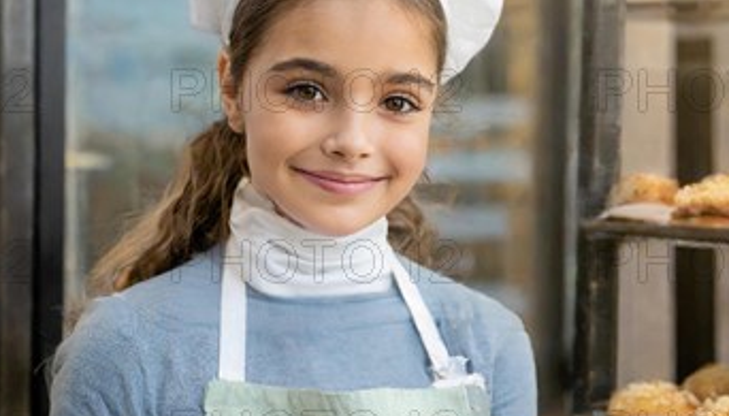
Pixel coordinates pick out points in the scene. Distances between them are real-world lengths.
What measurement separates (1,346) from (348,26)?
1.37 metres

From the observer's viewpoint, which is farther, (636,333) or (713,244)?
(636,333)

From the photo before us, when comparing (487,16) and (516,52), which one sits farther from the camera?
(516,52)

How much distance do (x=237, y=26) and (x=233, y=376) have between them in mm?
461

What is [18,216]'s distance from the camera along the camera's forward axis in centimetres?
324

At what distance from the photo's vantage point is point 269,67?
213cm

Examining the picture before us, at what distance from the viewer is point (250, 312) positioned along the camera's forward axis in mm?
2239

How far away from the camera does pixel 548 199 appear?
4.39 metres

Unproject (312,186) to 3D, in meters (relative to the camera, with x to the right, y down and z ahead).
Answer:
(-0.06, -0.03, 2.12)

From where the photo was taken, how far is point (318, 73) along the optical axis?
2.11 metres

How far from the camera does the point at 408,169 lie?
2.16 meters

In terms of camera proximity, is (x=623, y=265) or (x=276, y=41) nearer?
(x=276, y=41)

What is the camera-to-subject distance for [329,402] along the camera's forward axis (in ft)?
7.07

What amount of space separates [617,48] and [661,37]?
0.95 metres

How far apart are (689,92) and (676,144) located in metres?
0.14

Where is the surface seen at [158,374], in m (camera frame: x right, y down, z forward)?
(-0.26, 0.21, 2.12)

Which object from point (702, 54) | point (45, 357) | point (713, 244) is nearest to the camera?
point (713, 244)

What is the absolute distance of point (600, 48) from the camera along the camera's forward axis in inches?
115

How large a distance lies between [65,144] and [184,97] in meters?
0.90

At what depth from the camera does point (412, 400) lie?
219cm

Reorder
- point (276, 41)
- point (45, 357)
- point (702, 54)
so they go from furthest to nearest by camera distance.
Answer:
point (702, 54)
point (45, 357)
point (276, 41)

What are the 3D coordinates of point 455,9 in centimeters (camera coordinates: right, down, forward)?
(12, -27, 236)

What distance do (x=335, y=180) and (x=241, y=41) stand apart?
239 mm
